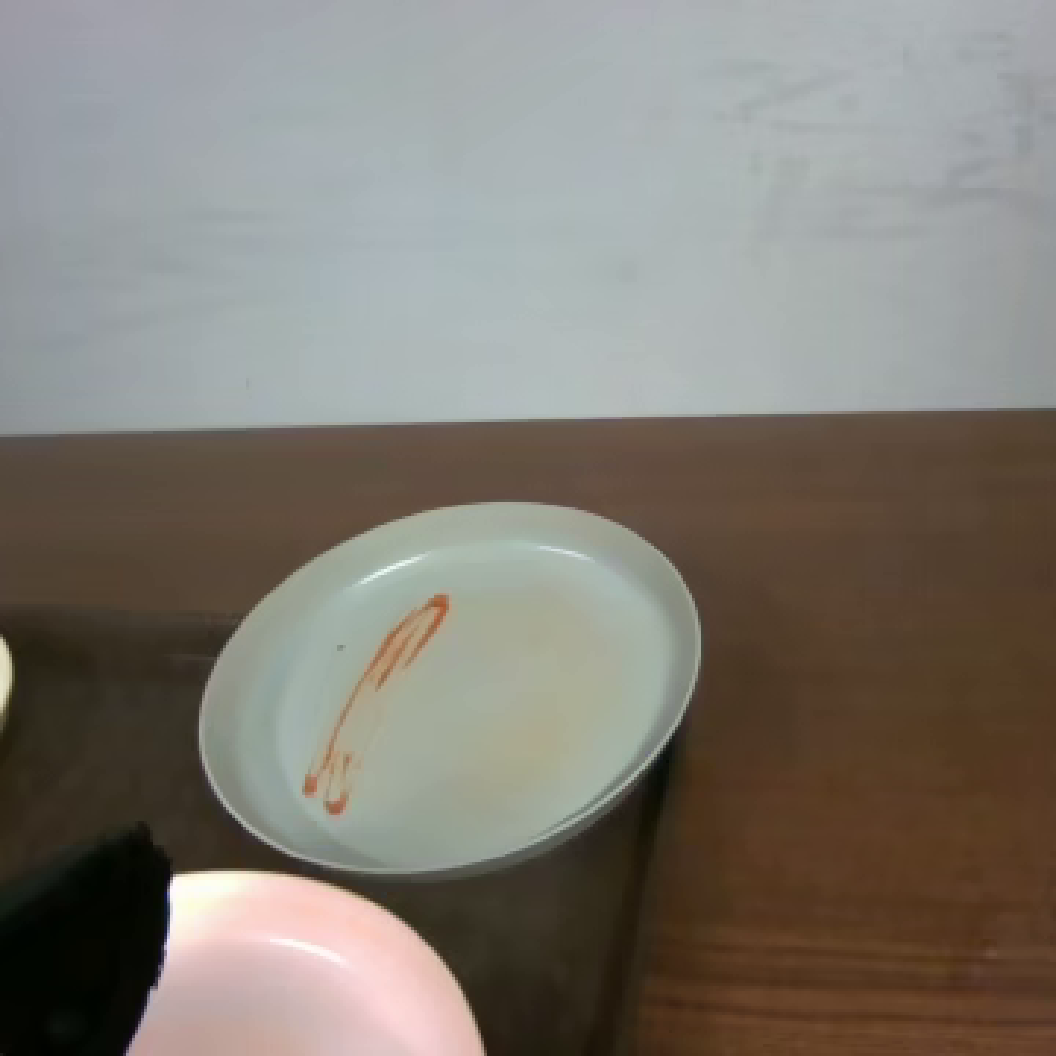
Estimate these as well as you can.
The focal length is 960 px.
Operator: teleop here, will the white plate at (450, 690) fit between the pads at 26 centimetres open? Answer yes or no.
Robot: Yes
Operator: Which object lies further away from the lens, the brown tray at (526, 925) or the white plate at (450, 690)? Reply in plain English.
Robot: My answer is the white plate.
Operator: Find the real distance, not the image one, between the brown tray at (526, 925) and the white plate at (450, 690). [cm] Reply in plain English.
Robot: approx 11.6 centimetres
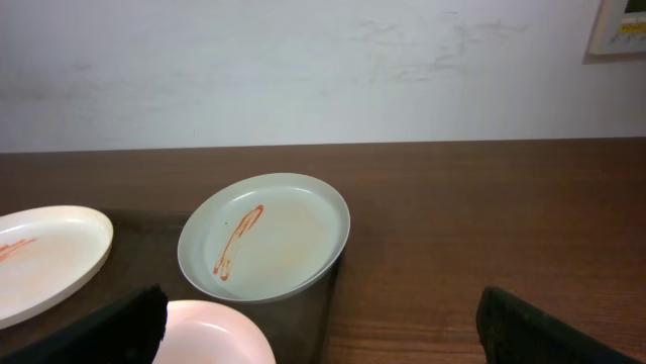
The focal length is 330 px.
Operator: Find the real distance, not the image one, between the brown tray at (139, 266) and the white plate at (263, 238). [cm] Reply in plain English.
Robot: approx 14.3 centimetres
